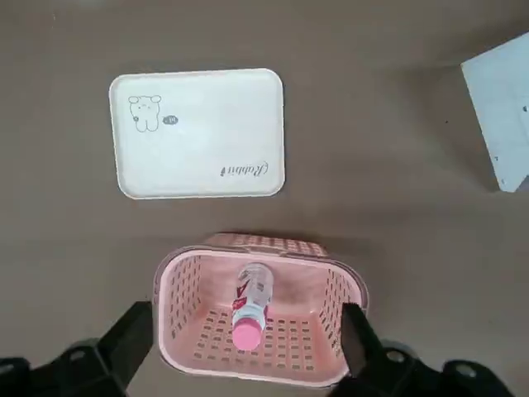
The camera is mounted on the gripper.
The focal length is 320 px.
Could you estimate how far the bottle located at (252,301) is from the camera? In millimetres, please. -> I'd say 463mm.
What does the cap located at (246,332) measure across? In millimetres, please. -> Roughly 37mm.
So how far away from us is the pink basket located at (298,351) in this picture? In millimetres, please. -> Approximately 530mm.
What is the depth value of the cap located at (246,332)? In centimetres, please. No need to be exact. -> Estimated at 42cm.
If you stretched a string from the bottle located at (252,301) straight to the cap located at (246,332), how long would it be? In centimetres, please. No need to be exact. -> I'd say 5cm.
